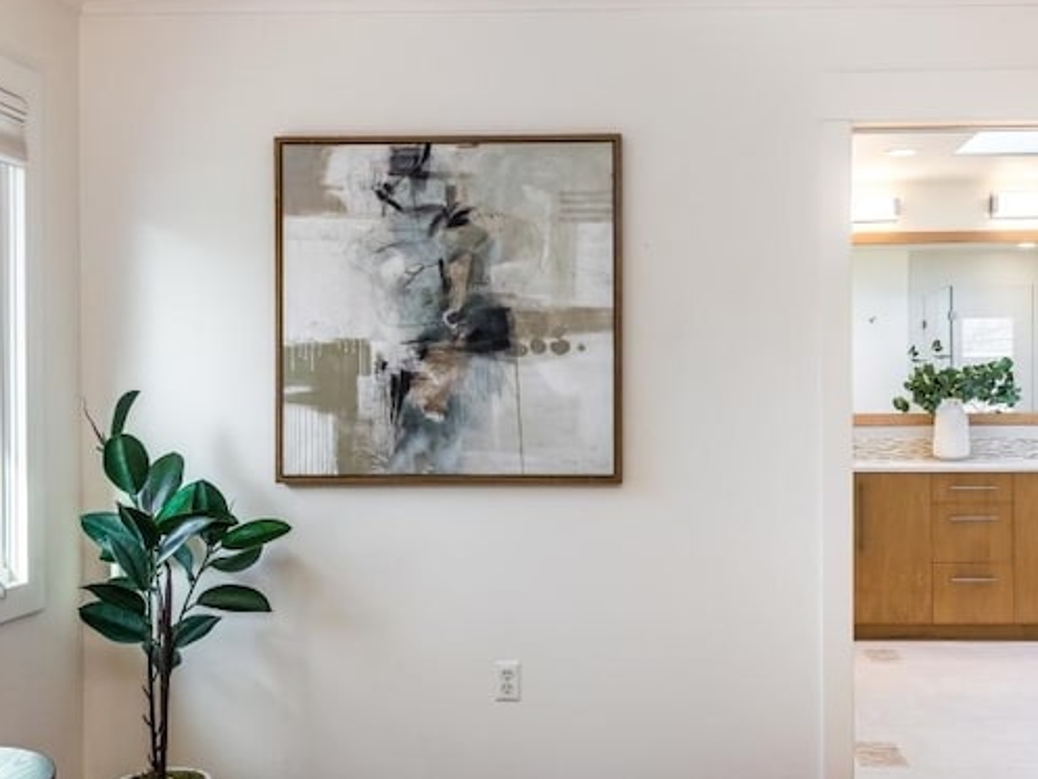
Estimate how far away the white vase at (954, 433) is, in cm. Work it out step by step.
Endpoints: (951, 398), (951, 460)
True size: about 32.6 cm
Apparent size = 460 - 398 = 62 px
Focal length: about 1050 px
Distance from the camera = focal length * true size / apparent size = 1050 * 32.6 / 62 = 552.1 cm
